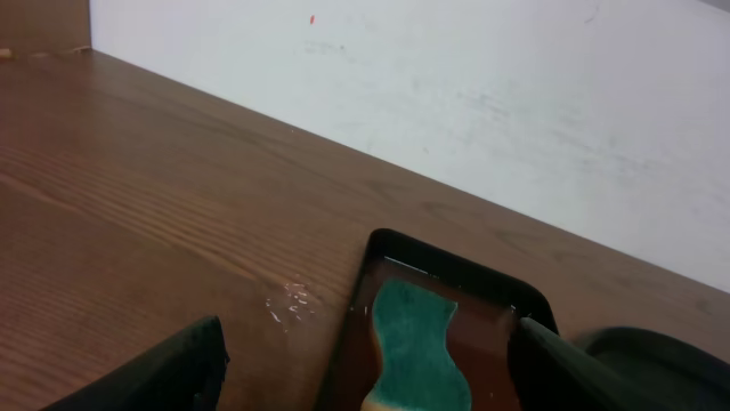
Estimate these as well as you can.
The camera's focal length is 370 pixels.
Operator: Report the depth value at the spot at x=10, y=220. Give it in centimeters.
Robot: Somewhere near 28.6 cm.
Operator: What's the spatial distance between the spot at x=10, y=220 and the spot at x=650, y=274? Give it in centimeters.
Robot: 79.9 cm or so.
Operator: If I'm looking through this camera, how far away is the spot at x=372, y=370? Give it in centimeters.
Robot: Depth: 27.6 cm.
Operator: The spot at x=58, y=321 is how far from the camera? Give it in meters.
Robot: 0.236 m, roughly.
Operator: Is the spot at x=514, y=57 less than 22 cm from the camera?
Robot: No
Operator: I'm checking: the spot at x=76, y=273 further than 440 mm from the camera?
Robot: No
